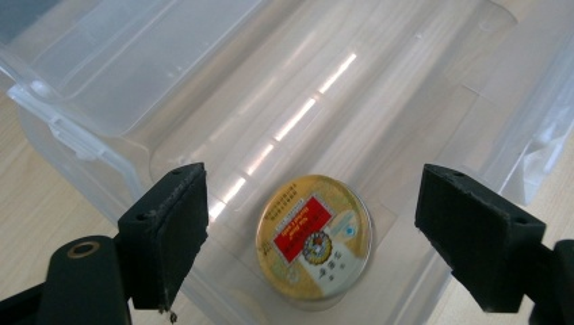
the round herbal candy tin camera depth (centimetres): 18
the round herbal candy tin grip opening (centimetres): 7
